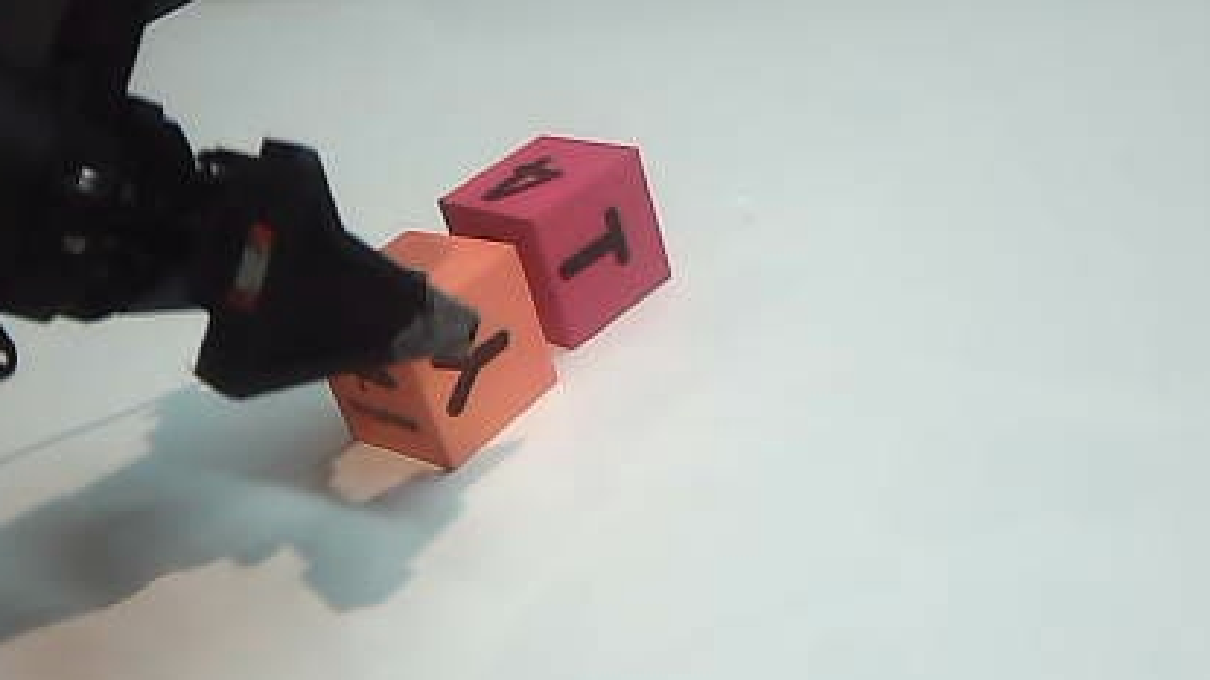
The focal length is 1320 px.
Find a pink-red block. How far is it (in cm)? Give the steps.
Pixel: (570, 199)
Opposite edges: (515, 152), (628, 308)
Size in pixels = sqrt((628 - 515)**2 + (308 - 152)**2) = 193 px
Physical size ~ 6.7 cm
Distance from the camera = focal length * physical size / size in pixels = 1320 * 6.7 / 193 = 45.8 cm
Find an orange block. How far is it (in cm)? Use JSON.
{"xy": [432, 410], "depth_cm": 38.6}
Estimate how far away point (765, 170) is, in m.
0.511
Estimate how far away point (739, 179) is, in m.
0.513
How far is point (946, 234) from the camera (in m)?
0.431
